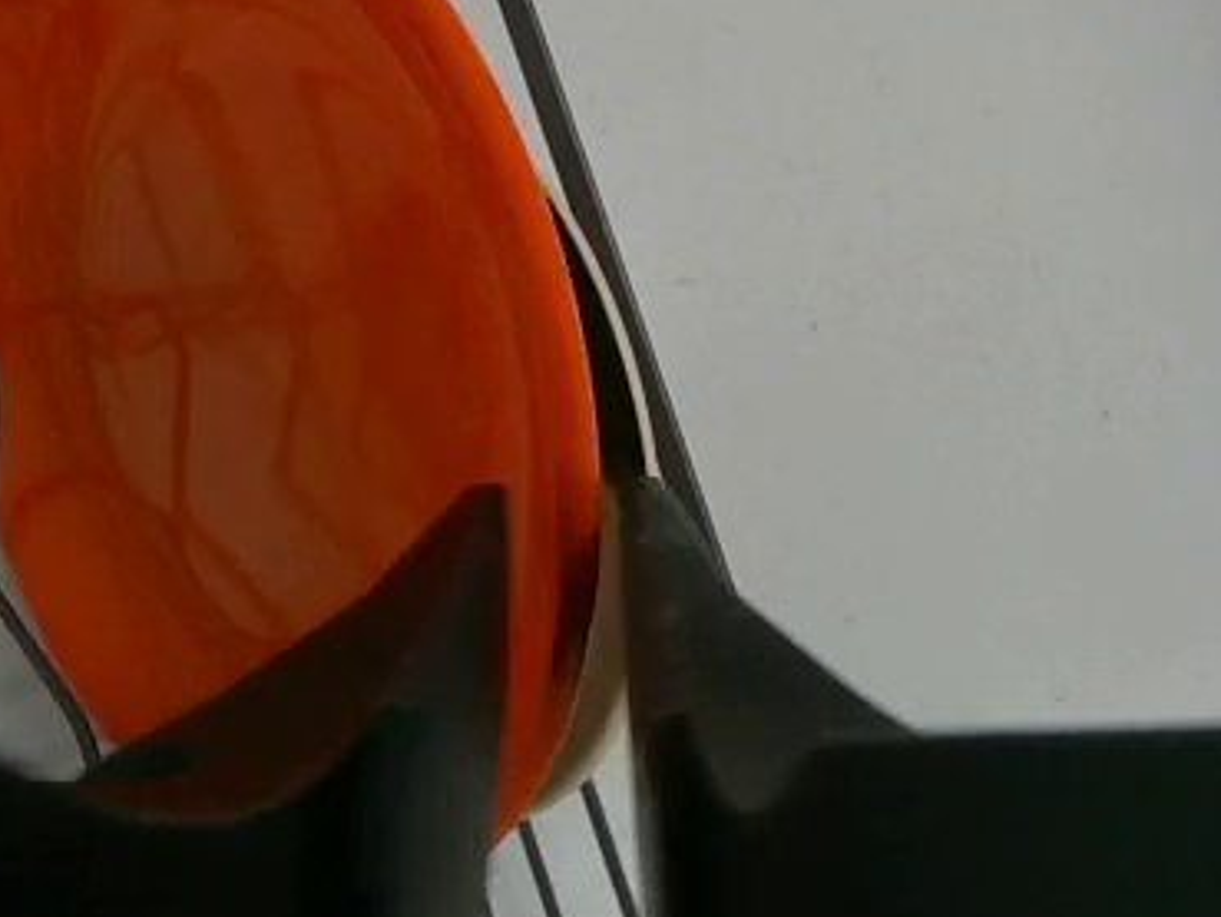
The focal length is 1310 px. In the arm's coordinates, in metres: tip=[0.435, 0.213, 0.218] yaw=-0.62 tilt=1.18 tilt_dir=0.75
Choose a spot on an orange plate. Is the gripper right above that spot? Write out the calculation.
Orange plate: pixel (226, 269)
Going straight down, the gripper lands at: (566, 509)
Error right in the image: about -0.033 m
Error up in the image: about 0.038 m
Image right, in the arm's axes = (cos(yaw), sin(yaw)) = (cos(-0.62), sin(-0.62)) = (0.814, -0.581)
Image up, in the arm's axes = (-sin(yaw), cos(yaw)) = (0.581, 0.814)
Move = error right * image right + error up * image up = -0.033 * (0.814, -0.581) + 0.038 * (0.581, 0.814) = (-0.005, 0.050) m
Goal = tip + move = (0.435, 0.213) + (-0.005, 0.050) = (0.430, 0.263) m
Distance to move = sqrt((-0.005)^2 + 0.050^2) = 0.050 m
Lined up (within 0.02 m)? 0.050 >= 0.02, so no
